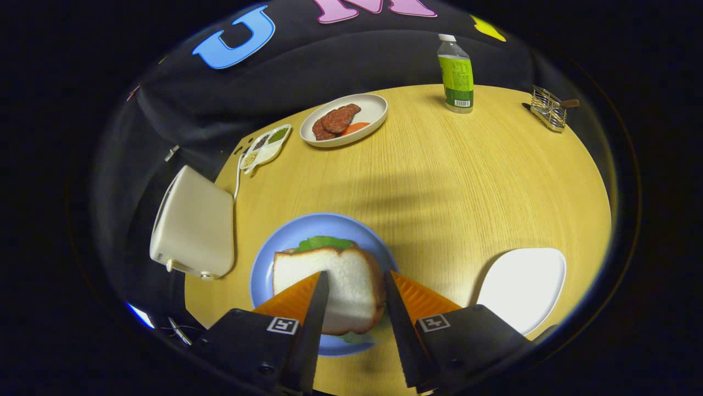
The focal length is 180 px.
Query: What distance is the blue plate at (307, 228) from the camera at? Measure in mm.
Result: About 221 mm from the camera.
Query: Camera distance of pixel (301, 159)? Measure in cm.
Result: Roughly 34.8 cm from the viewpoint.
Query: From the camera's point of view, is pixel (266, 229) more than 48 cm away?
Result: No.
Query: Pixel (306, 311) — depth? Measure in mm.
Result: 85 mm from the camera.
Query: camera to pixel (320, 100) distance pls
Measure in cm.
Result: 50.3 cm, roughly.
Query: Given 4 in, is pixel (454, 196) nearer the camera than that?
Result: No.
